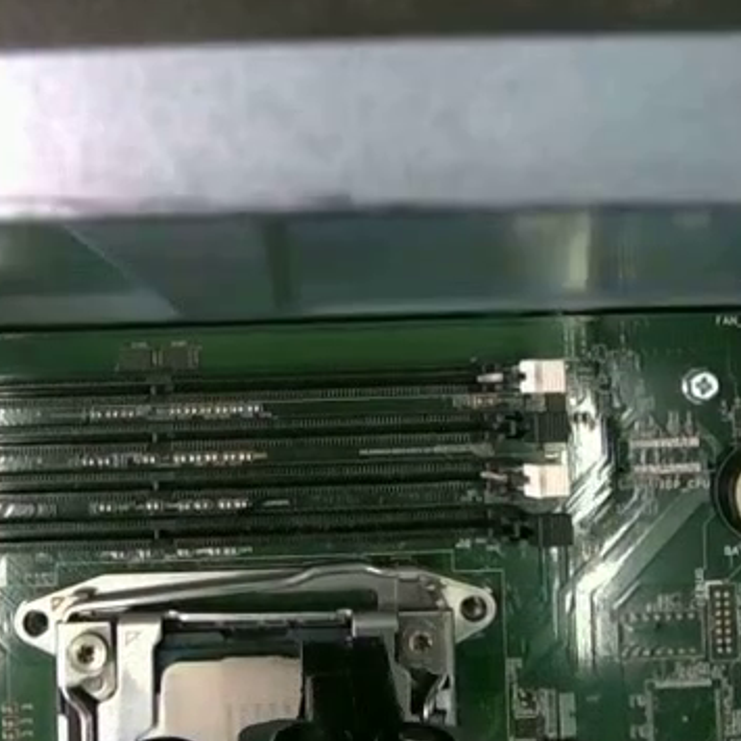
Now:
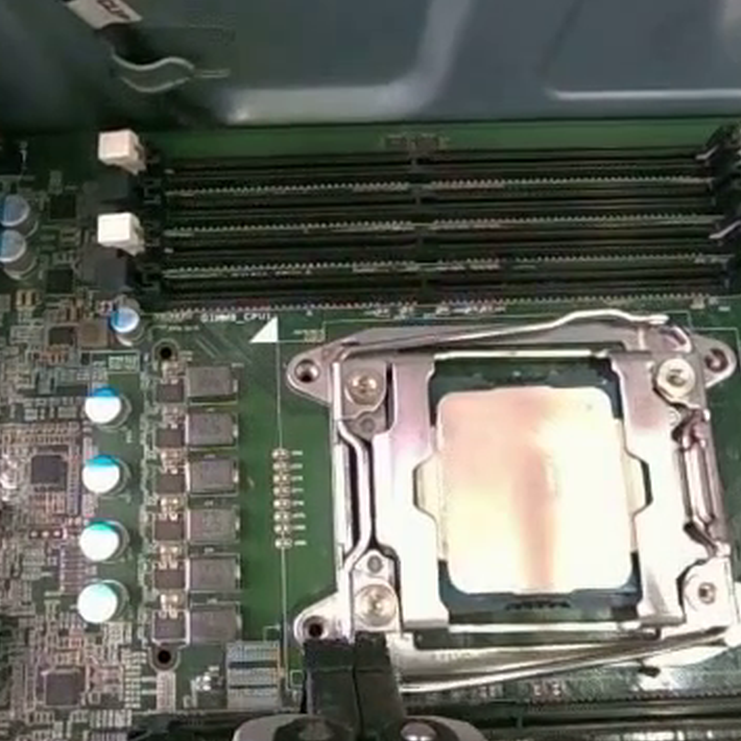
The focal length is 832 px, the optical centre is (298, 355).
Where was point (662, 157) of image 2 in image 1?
[439, 376]
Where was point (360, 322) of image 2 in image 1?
[95, 565]
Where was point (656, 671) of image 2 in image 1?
out of view
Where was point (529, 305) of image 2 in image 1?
[278, 545]
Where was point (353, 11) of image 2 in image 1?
[33, 282]
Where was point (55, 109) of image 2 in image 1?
out of view
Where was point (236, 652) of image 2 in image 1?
out of view
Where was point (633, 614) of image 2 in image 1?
out of view
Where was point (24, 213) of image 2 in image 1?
out of view
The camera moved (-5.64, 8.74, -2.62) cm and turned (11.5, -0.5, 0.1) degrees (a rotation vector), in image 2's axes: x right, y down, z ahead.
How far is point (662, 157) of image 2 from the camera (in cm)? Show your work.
In image 1: (439, 376)
Lens distortion: small
Corrected for the turn = (439, 376) rotated by (-11.5, 0.5, -0.1) degrees = (450, 546)
Parallax in y = 546 - 157 = 389 px
Pixels from centre = 546 - 355 = 191 px
Depth = (focal length * move down - pixels from centre * move ahead) / parallax = (832 * 8.74 - 191 * (-2.62)) / 389 = (7271.68 - (-500.42)) / 389 = 7772.1 / 389 = 20.0 cm
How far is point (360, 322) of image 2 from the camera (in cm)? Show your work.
In image 1: (95, 565)
Lens distortion: small
Corrected for the turn = (95, 565) rotated by (-11.5, 0.5, -0.1) degrees = (88, 754)
Parallax in y = 754 - 322 = 432 px
Pixels from centre = 754 - 355 = 399 px
Depth = (focal length * move down - pixels from centre * move ahead) / parallax = (832 * 8.74 - 399 * (-2.62)) / 432 = (7271.68 - (-1045.38)) / 432 = 8317.06 / 432 = 19.3 cm
